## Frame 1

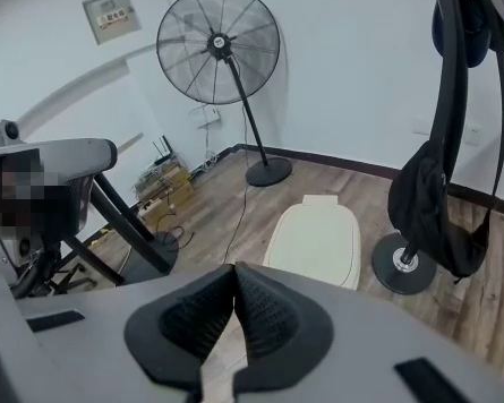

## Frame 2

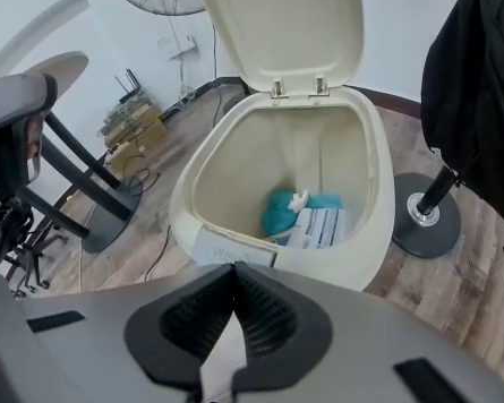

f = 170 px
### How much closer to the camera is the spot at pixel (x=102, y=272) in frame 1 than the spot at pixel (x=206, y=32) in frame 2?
22.4 cm.

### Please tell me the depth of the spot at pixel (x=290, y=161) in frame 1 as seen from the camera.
153.6 cm.

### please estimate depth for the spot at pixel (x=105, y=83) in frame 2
101.0 cm.

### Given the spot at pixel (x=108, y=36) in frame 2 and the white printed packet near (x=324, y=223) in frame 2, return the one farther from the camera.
The spot at pixel (x=108, y=36) in frame 2.

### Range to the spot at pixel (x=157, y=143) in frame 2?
124.1 cm.

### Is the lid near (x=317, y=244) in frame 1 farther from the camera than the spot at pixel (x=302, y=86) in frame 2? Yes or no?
Yes.

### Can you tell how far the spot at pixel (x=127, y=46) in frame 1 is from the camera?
98.1 cm.

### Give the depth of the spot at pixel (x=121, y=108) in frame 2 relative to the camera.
106.3 cm.

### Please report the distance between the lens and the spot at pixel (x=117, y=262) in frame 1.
119.1 cm.

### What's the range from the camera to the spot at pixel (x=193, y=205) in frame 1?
151.3 cm.

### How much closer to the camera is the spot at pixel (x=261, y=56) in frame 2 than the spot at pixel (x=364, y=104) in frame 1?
62.0 cm.

